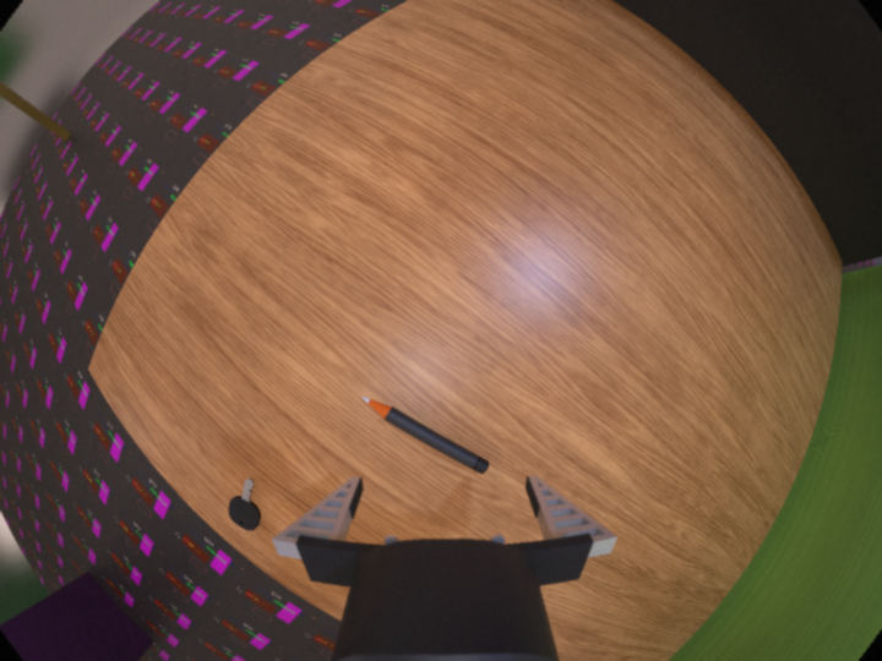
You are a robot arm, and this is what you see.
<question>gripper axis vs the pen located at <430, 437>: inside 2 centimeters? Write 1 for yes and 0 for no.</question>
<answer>1</answer>
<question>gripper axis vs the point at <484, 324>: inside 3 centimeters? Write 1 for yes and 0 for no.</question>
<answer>0</answer>
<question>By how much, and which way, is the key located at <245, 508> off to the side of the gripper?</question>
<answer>The horizontal offset in the image from the tool tip to the key located at <245, 508> is 14.6 centimeters left.</answer>
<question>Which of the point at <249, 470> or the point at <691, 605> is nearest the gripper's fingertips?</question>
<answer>Looking at the point at <249, 470> and the point at <691, 605>, the one closer to the robot's fingers is the point at <249, 470>.</answer>
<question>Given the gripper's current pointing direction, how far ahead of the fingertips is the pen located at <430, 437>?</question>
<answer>Only counting the approach direction, the pen located at <430, 437> is forward of the fingertip plane by 4.8 centimeters.</answer>
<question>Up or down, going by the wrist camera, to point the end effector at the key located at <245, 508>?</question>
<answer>In the gripper's camera frame, the direction toward the key located at <245, 508> is down.</answer>
